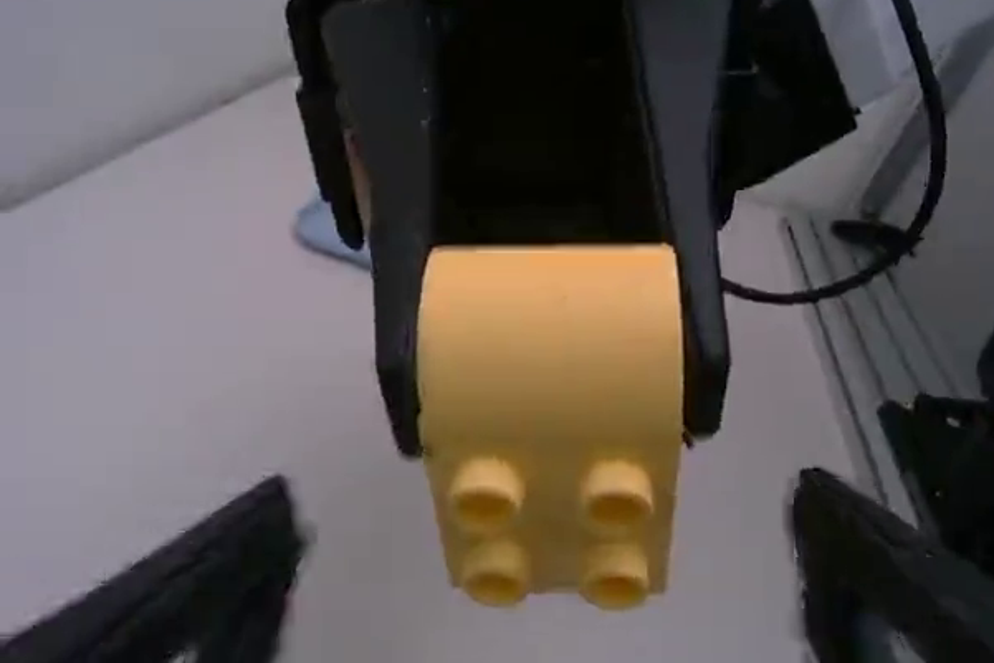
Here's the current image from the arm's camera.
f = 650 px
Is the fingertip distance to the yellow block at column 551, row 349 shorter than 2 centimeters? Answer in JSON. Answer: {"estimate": false}
